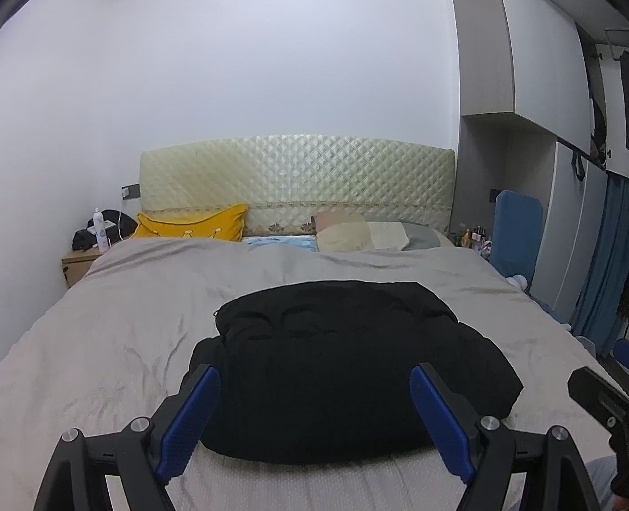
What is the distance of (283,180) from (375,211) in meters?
0.501

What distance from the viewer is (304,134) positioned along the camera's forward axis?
4.429ft

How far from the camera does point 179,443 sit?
63 millimetres

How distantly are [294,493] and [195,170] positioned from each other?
4.687 ft

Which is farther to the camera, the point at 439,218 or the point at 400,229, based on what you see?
the point at 439,218

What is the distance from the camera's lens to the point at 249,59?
1.200m

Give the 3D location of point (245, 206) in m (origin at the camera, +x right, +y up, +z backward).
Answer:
(-0.342, 0.253, -1.339)

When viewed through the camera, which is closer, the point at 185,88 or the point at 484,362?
the point at 484,362

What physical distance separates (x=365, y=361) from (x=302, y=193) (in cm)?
115.3

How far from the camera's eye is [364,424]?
0.284 m

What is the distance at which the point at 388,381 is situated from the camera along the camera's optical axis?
1.045 ft

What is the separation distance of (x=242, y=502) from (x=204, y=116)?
1.598 metres

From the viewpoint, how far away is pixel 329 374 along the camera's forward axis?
319 mm

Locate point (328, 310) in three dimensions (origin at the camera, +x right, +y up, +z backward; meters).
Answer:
(0.022, -0.089, -0.436)

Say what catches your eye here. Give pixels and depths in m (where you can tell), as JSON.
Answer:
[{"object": "nightstand", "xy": [78, 264]}, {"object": "yellow pillow", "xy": [194, 224], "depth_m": 1.251}, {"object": "quilted headboard", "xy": [298, 184], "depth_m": 1.373}, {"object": "black garment", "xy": [346, 368], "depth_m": 0.327}, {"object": "blue chair", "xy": [516, 233], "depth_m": 1.060}, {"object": "grey bed cover", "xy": [110, 337], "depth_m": 0.554}]

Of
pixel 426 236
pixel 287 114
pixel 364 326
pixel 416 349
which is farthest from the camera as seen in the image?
pixel 287 114

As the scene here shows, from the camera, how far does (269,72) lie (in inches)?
48.61

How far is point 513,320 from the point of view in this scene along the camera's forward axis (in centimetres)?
64.9
